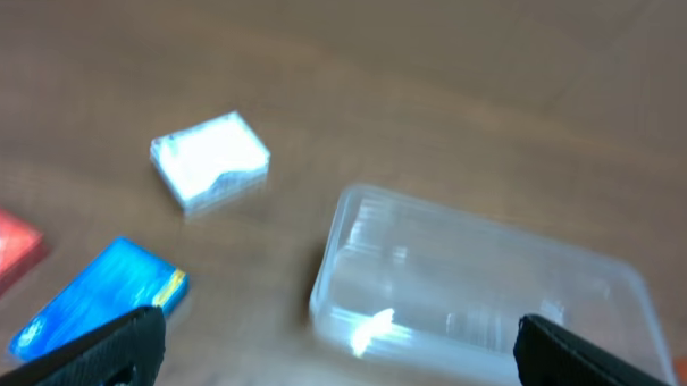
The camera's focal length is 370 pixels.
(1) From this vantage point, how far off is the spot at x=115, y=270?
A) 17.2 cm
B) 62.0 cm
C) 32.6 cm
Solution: C) 32.6 cm
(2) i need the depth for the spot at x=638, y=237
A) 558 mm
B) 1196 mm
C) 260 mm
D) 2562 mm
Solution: A) 558 mm
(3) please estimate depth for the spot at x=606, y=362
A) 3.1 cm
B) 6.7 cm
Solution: B) 6.7 cm
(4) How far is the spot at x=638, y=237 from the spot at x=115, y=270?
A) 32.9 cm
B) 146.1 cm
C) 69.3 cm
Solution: C) 69.3 cm
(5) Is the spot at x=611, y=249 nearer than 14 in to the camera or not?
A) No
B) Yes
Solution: A) No
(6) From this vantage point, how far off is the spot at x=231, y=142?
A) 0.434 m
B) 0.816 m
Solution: A) 0.434 m
